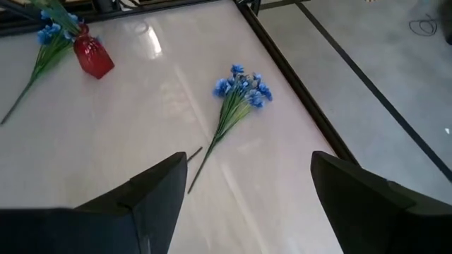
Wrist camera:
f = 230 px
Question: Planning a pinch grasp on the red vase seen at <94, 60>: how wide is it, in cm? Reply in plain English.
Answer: The red vase seen at <94, 60> is approximately 5.7 centimetres in width.

